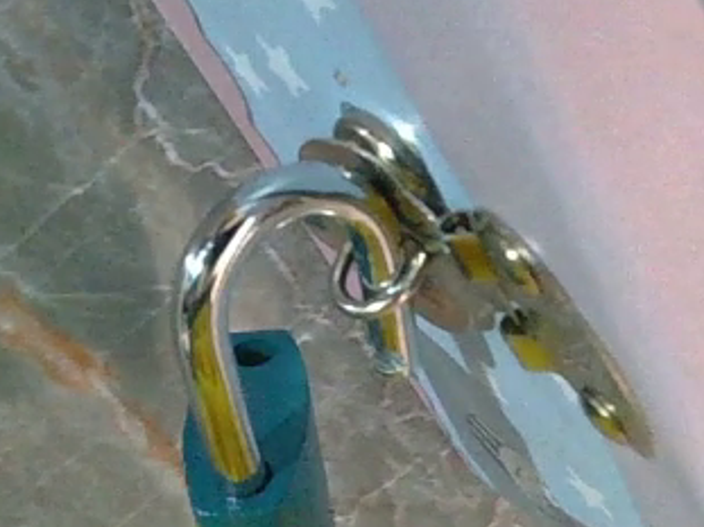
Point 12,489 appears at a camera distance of 114 mm.
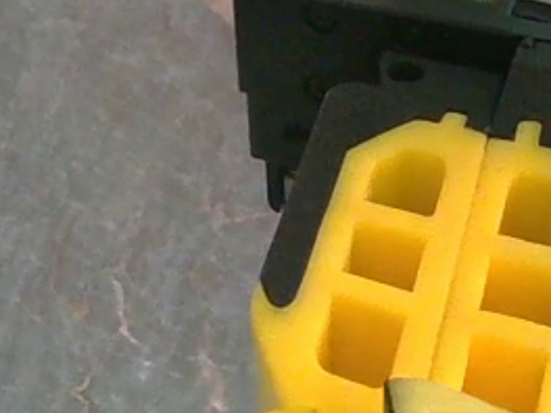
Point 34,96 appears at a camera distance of 517 mm.
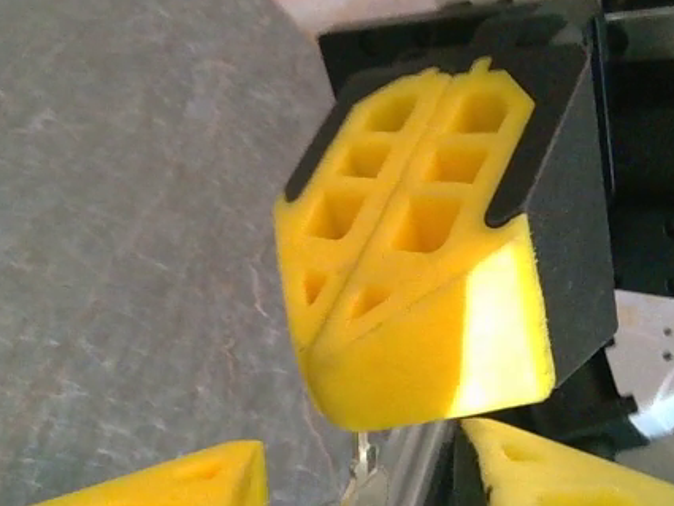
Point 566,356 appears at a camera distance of 106 mm.
